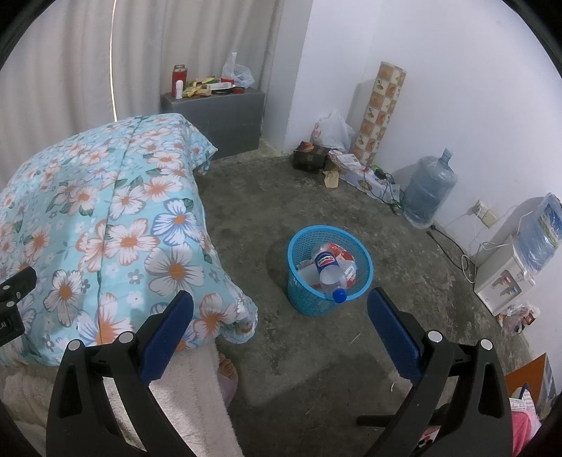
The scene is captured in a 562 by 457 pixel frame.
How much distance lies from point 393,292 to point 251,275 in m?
0.580

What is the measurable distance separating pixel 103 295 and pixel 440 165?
4.421 ft

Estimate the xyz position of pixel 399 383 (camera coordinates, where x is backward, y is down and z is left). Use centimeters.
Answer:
(-52.7, 52.4, -41.9)

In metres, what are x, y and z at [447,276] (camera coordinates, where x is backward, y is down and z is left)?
(-0.873, 0.234, -0.897)

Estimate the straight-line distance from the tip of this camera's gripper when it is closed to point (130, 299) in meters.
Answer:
0.146

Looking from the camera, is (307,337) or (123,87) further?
(123,87)

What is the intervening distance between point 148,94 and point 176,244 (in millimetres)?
1166

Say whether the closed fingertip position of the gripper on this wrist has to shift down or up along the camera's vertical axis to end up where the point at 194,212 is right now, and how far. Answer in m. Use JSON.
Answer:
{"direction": "up", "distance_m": 0.063}

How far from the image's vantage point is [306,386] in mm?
521

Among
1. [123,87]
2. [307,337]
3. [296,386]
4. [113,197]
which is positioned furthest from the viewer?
[123,87]

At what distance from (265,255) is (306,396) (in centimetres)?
52.5

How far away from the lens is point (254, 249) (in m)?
0.832

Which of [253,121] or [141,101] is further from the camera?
[253,121]

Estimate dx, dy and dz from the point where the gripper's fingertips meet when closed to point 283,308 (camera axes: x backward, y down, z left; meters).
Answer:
(-0.559, 0.213, -0.016)

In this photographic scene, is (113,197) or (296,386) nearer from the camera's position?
(113,197)

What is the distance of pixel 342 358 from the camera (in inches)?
23.24

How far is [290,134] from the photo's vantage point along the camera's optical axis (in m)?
1.292

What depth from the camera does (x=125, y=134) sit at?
0.364 meters

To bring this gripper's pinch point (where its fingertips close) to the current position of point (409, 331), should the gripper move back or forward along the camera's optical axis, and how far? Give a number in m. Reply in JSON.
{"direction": "back", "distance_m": 0.061}

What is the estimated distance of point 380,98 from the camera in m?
0.993

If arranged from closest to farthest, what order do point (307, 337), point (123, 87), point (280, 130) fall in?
1. point (307, 337)
2. point (123, 87)
3. point (280, 130)

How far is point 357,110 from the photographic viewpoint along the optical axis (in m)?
1.343

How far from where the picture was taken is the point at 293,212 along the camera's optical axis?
100.5 centimetres

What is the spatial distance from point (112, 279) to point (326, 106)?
58.66 inches

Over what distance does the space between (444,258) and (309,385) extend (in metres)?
1.005

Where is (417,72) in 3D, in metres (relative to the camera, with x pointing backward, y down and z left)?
(-0.842, -0.986, -0.857)

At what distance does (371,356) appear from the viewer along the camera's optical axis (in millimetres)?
598
